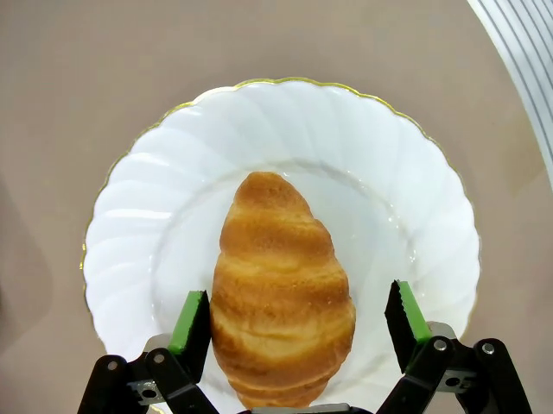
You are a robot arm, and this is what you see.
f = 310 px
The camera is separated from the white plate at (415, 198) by 6 inches.
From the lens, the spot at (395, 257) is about 6 inches away.
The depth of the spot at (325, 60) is 6 inches.
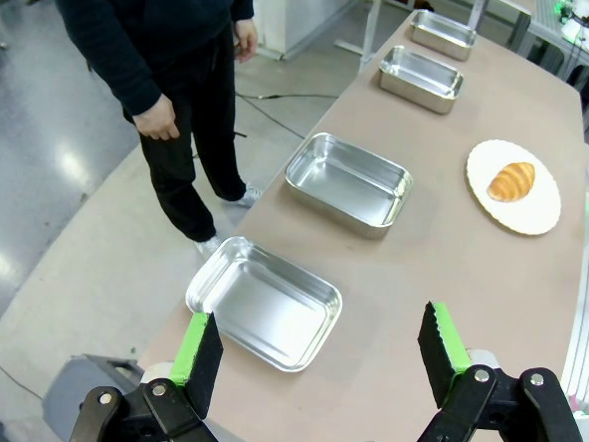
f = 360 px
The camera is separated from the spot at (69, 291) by 56 inches.
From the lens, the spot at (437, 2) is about 111 inches away.
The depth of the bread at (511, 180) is 23 inches.
